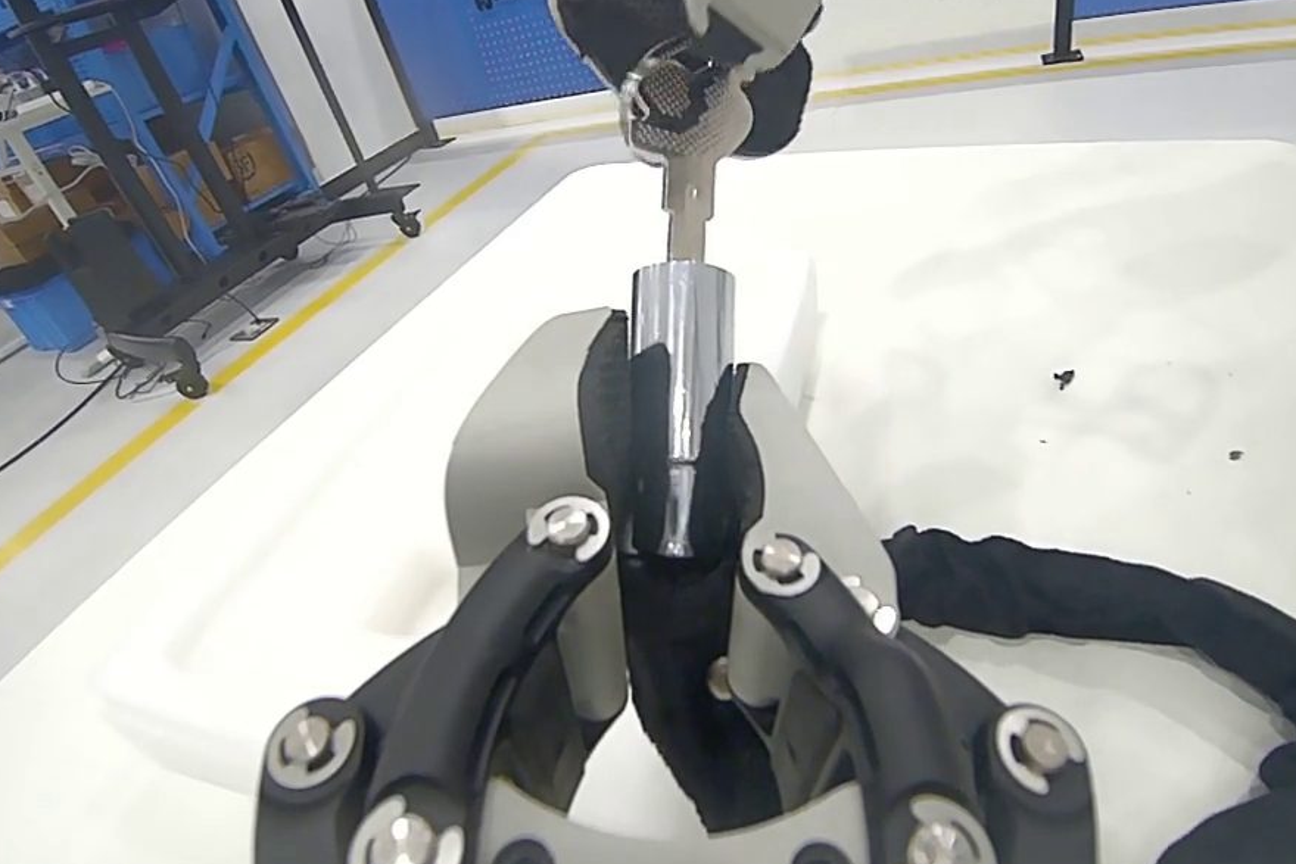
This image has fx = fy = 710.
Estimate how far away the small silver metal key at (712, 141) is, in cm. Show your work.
Actual span ≈ 2.0 cm
Opposite edges: (652, 164), (750, 128)
Span in pixels = √((750 − 652)² + (164 − 128)²) = 104 px
Distance from the camera = focal length × actual span ÷ span in pixels = 710 × 2.0 ÷ 104 = 13.7 cm
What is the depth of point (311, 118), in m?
3.000
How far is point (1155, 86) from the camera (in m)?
2.167
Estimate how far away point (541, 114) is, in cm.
340.9
